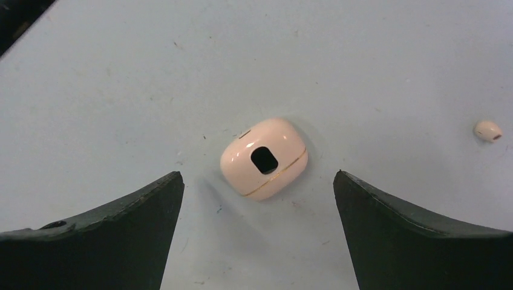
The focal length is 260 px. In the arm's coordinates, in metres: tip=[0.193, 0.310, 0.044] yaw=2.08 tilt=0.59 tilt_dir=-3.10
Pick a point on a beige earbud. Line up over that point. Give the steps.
Beige earbud: pixel (264, 158)
Going straight down, the gripper lands at: (252, 168)
Error right in the picture ≈ 0.008 m
Error up in the picture ≈ 0.005 m
Picture right, in the arm's axes = (cos(yaw), sin(yaw)) = (cos(2.08), sin(2.08)) = (-0.487, 0.873)
Picture up, in the arm's axes = (-sin(yaw), cos(yaw)) = (-0.873, -0.487)
Move = error right × picture right + error up × picture up = 0.008 × (-0.487, 0.873) + 0.005 × (-0.873, -0.487) = (-0.008, 0.005) m
New position = tip + move = (0.193, 0.310) + (-0.008, 0.005) = (0.185, 0.315) m
Length of the move = √((-0.008)² + 0.005²) = 0.009 m
Lined up already (within 0.02 m)? 0.009 < 0.02, so yes
